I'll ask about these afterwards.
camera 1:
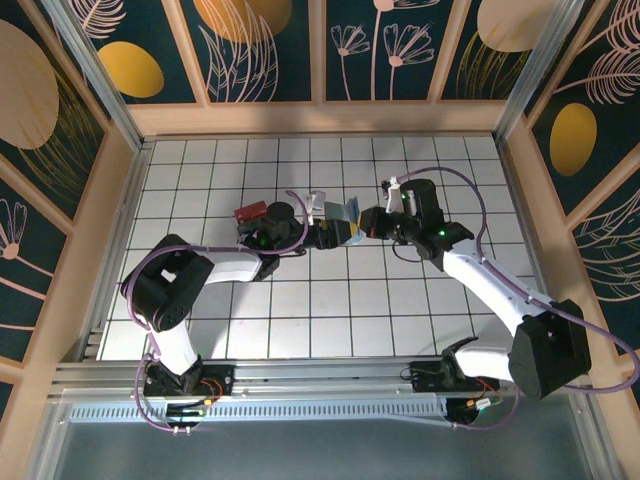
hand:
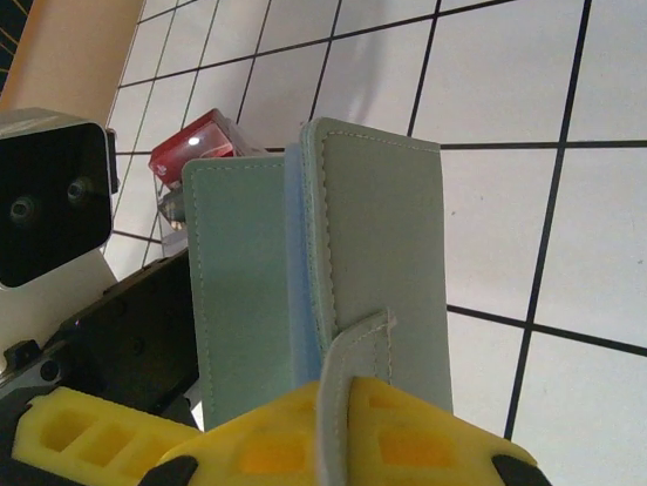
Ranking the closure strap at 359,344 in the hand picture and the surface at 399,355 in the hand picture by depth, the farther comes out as the surface at 399,355 in the hand picture.
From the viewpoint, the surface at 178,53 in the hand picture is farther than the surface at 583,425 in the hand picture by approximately 34.6cm.
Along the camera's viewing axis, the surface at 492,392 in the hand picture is 24.5cm out.
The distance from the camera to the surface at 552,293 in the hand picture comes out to 23.6cm.
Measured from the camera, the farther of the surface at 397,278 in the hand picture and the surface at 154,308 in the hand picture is the surface at 154,308 in the hand picture.
